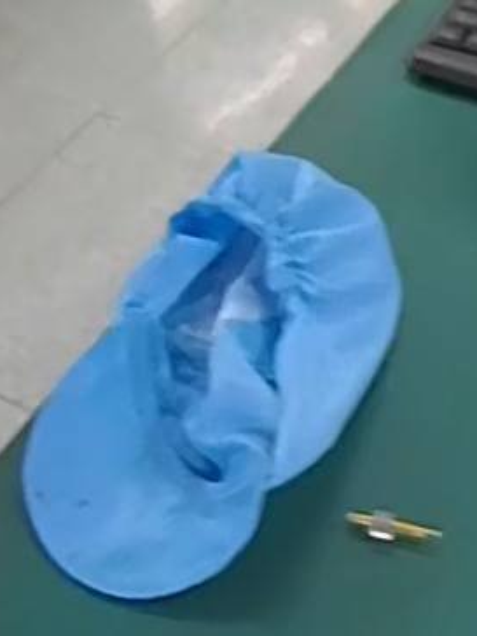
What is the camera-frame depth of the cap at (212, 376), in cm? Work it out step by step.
Edges: (349, 189), (77, 582)
Physical size across the view ≈ 25.1 cm
Size in pixels = √((349 − 77)² + (582 − 189)²) = 478 px
Focal length ≈ 1080 px
Distance = focal length × physical size ÷ size in pixels = 1080 × 25.1 ÷ 478 = 56.7 cm
